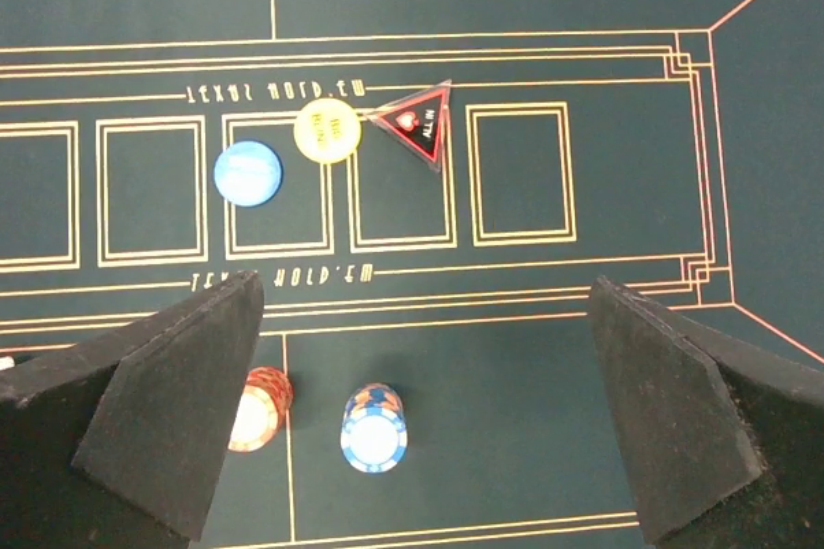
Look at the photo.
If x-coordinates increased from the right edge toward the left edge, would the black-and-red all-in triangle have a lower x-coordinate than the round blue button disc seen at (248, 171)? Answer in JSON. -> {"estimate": "yes"}
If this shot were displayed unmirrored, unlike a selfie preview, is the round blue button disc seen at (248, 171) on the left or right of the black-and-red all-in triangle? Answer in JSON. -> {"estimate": "left"}
